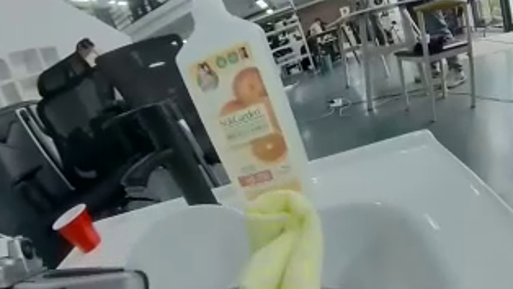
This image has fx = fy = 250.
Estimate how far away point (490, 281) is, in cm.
13.7
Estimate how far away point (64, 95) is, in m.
1.072
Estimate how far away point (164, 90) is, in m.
1.001
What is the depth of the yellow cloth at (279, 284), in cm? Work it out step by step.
Physical span ≈ 3.0 cm
Endpoints: (240, 284), (319, 284)
Apparent span = 319 - 240 = 79 px
Depth = focal length · physical span / apparent span = 250 · 3.0 / 79 = 9.5 cm
